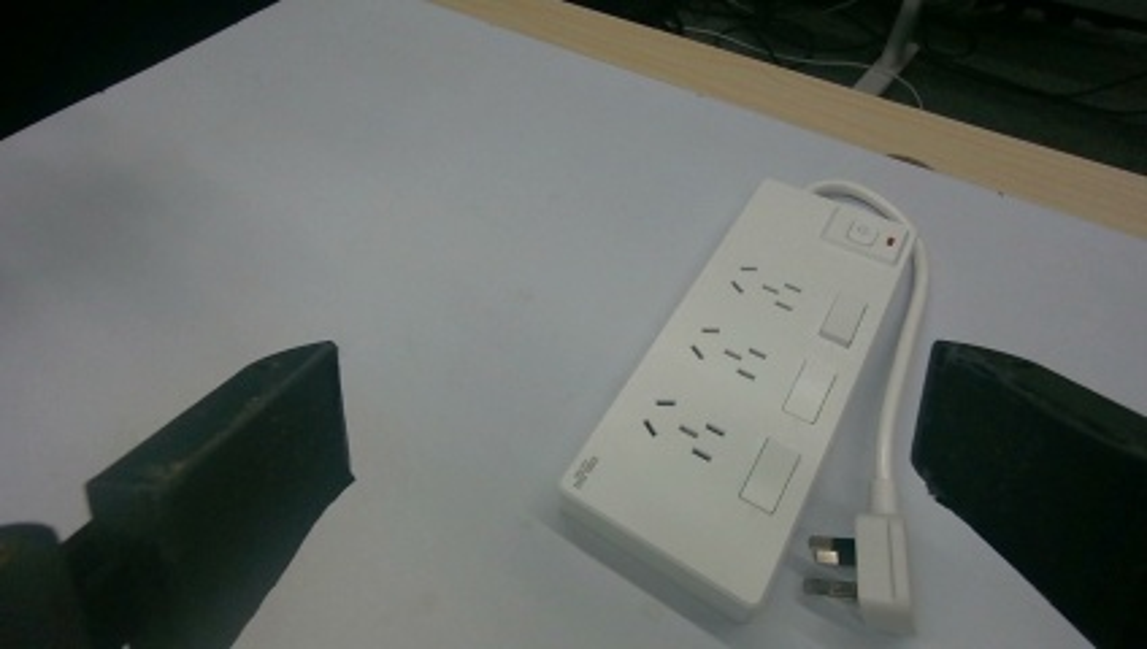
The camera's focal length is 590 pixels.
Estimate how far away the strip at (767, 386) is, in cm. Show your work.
True span ≈ 8.4 cm
Opposite edges: (670, 323), (835, 430)
Span in the image = √((835 - 670)² + (430 - 323)²) = 197 px
Distance = focal length × true span / span in the image = 590 × 8.4 / 197 = 25.2 cm
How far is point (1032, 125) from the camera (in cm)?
136.5
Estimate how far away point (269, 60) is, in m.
0.480
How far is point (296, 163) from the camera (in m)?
0.398
